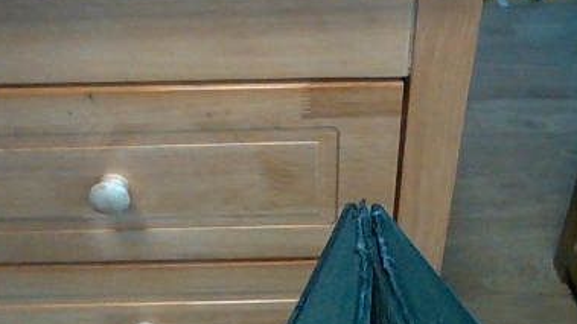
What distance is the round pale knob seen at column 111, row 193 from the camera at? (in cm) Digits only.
37.8
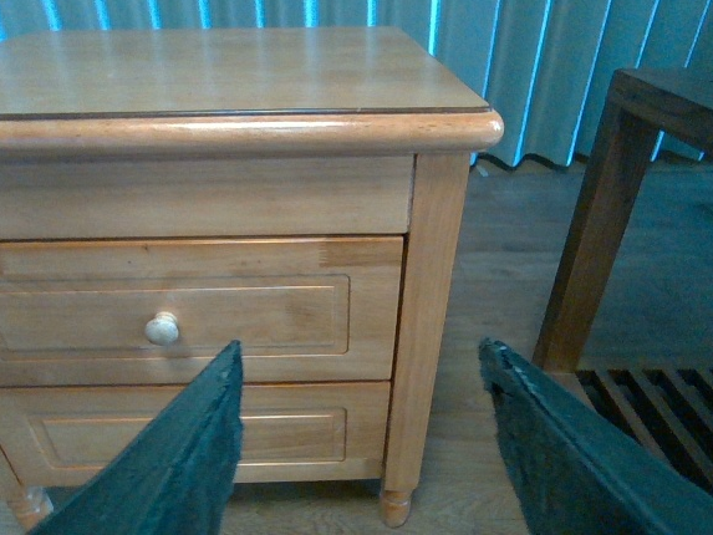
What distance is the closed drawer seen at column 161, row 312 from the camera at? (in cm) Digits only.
39.1
